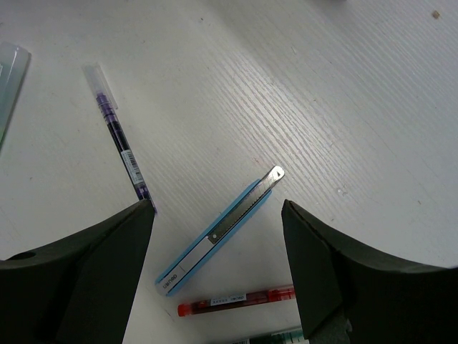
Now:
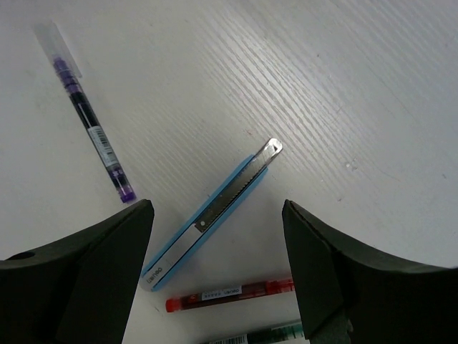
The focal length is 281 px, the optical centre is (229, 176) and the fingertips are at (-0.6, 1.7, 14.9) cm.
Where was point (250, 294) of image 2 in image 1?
[253, 300]
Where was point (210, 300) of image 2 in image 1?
[217, 306]
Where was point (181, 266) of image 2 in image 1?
[193, 274]
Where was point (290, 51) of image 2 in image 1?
[293, 96]
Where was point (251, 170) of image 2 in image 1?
[257, 192]
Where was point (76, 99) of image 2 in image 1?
[112, 127]
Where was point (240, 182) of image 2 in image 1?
[248, 202]
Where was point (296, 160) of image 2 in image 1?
[296, 185]
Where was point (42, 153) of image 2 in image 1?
[78, 171]
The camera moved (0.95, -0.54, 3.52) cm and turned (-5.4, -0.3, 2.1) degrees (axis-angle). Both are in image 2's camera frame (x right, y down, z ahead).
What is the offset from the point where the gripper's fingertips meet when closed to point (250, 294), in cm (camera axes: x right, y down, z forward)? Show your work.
In image 1: (253, 300)
Lens distortion: small
With the camera's turn undone = (253, 300) rotated by (5.4, 0.3, -2.1) degrees = (257, 269)
Shift in y = 269 - 294 = -25 px
Pixels from centre = 269 - 176 = 93 px
Depth = (focal length * move down - pixels from centre * move ahead) / shift = (281 * (-0.54) - 93 * 3.52) / (-25) = (-151.74 - 327.36) / (-25) = -479.1 / (-25) = 19.2 cm
Right of the camera = (x - centre x) * depth / focal length = (250 - 229) * 19.2 / 281 = 1.4 cm
Down from the camera = (y - centre y) * depth / focal length = (294 - 176) * 19.2 / 281 = 8.1 cm
Offset = (right, down, depth) - fingertips = (1.4, 8.1, 19.2) - (-0.6, 1.7, 14.9) = (2.0, 6.4, 4.3) cm
Between the fingers? no
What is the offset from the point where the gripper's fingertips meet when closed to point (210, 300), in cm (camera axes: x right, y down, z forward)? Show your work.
In image 1: (217, 306)
Lens distortion: small
With the camera's turn undone = (217, 306) rotated by (5.4, 0.3, -2.1) degrees = (223, 275)
Shift in y = 275 - 300 = -25 px
Pixels from centre = 275 - 176 = 99 px
Depth = (focal length * move down - pixels from centre * move ahead) / shift = (281 * (-0.54) - 99 * 3.52) / (-25) = (-151.74 - 348.48) / (-25) = -500.22 / (-25) = 20.0 cm
Right of the camera = (x - centre x) * depth / focal length = (210 - 229) * 20.0 / 281 = -1.4 cm
Down from the camera = (y - centre y) * depth / focal length = (300 - 176) * 20.0 / 281 = 8.8 cm
Offset = (right, down, depth) - fingertips = (-1.4, 8.8, 20.0) - (-0.6, 1.7, 14.9) = (-0.8, 7.1, 5.1) cm
Between the fingers? no
